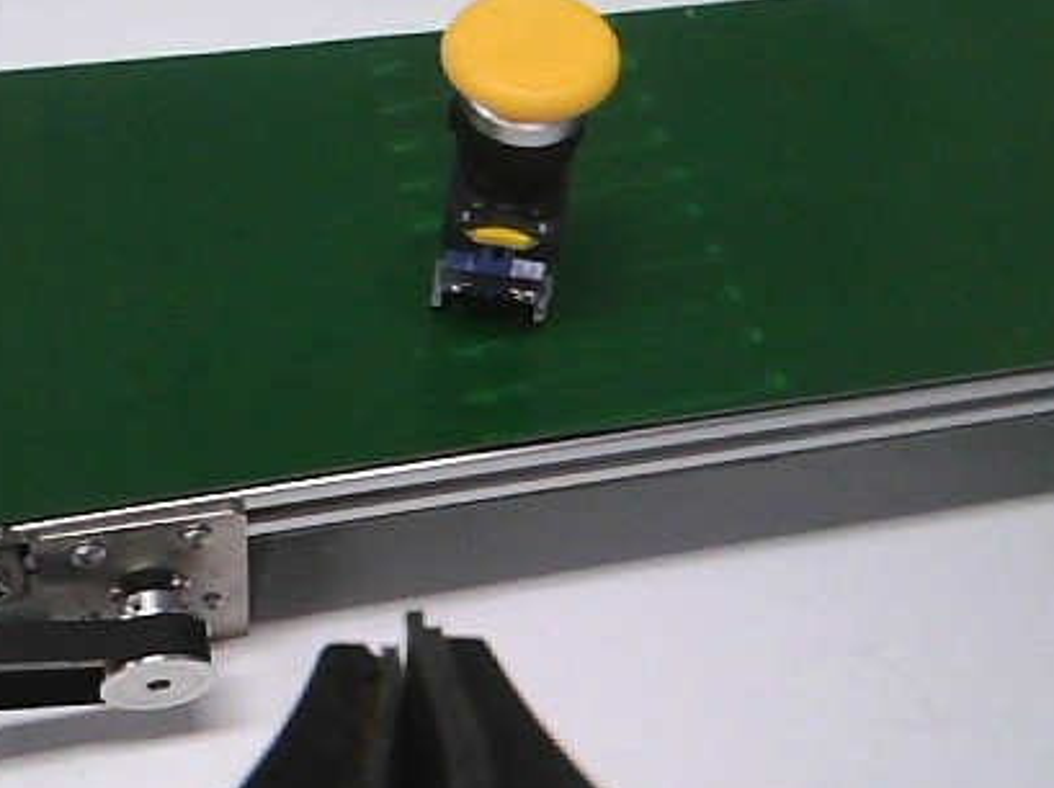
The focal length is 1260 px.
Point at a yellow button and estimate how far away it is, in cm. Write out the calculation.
Location: (529, 55)
Edges: (441, 56), (619, 56)
Size in the image = 619 − 441 = 178 px
Real size ≈ 3.9 cm
Depth = focal length × real size / size in the image = 1260 × 3.9 / 178 = 27.6 cm
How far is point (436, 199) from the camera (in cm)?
34.5
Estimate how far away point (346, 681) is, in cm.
11.0
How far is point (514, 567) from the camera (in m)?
0.363
